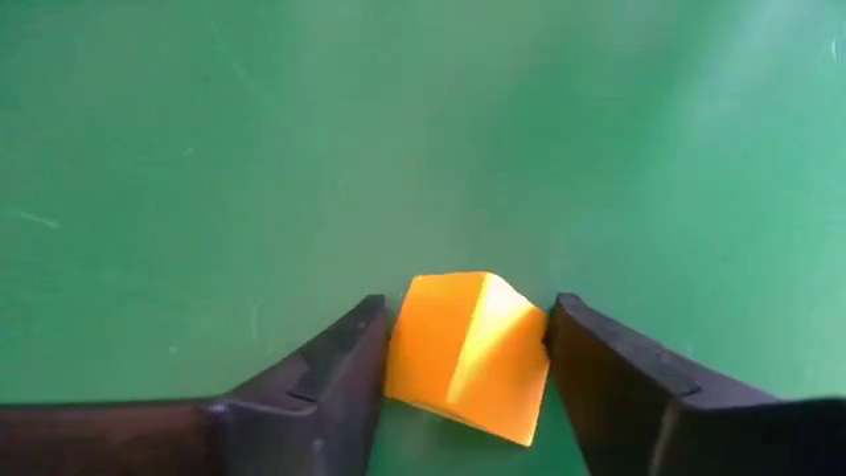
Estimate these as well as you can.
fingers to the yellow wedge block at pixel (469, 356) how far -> 1.9 centimeters
